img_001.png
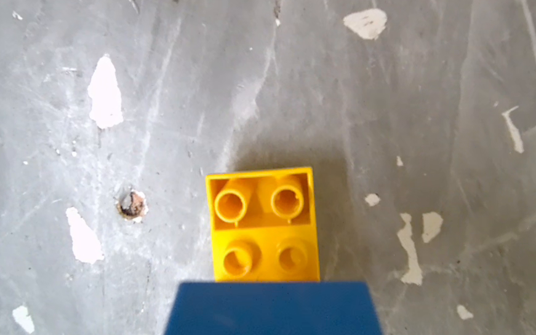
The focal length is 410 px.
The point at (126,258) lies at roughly 152 mm from the camera.
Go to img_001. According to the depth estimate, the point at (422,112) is 136 mm from the camera.
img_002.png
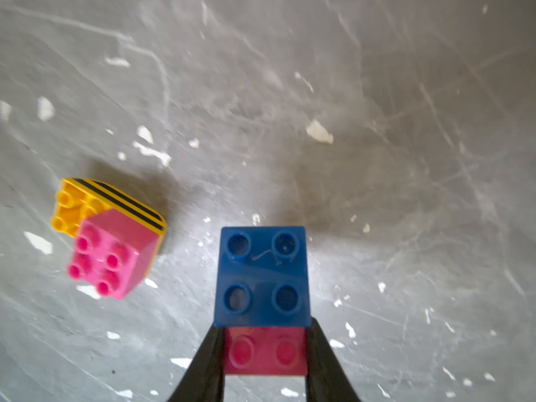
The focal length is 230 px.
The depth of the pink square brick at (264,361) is 83 mm.
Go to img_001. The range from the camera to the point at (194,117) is 141 mm.
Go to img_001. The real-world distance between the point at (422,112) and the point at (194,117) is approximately 76 mm.
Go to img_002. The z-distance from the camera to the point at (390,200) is 130 mm.
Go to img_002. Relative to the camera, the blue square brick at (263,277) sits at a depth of 84 mm.
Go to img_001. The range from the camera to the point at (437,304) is 147 mm.
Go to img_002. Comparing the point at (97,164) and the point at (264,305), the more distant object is the point at (97,164).
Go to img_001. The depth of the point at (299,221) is 123 mm.
